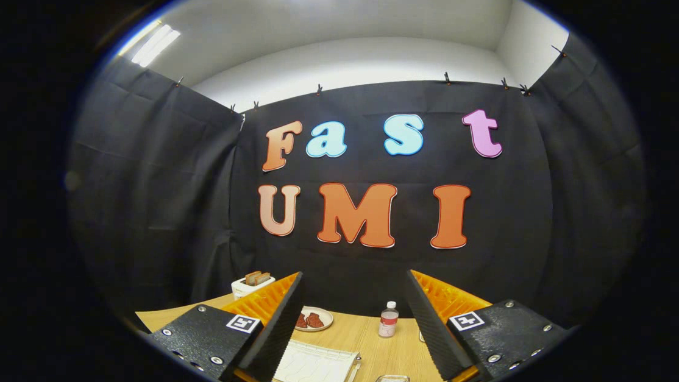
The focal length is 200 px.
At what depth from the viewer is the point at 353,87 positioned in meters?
1.021

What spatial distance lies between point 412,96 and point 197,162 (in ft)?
4.156

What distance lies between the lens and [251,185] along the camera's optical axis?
3.640ft

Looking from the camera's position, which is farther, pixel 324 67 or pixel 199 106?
pixel 324 67

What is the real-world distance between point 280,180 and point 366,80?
94.6cm

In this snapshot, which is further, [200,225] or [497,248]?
[200,225]

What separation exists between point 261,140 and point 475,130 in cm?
120.3

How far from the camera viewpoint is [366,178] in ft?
2.812

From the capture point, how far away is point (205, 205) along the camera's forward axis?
0.971m

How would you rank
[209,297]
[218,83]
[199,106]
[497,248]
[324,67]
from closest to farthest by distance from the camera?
[497,248], [209,297], [199,106], [324,67], [218,83]

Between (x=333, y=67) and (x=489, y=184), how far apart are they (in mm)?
1445

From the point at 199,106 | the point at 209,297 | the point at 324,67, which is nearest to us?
the point at 209,297

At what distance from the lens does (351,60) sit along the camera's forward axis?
1276 mm

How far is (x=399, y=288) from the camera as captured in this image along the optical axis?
2.280 feet

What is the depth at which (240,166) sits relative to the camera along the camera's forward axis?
116.7cm

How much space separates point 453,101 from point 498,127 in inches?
10.92

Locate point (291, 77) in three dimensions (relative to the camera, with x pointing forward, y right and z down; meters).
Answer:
(1.419, -0.438, -1.121)

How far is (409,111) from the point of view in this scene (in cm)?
85.9

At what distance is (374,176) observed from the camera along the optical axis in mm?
846

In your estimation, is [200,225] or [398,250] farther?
[200,225]

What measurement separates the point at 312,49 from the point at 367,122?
4.603 ft

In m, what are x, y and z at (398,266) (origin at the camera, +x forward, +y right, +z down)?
(0.721, 0.233, 0.348)

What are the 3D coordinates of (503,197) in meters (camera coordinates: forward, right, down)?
(0.622, 0.673, 0.028)
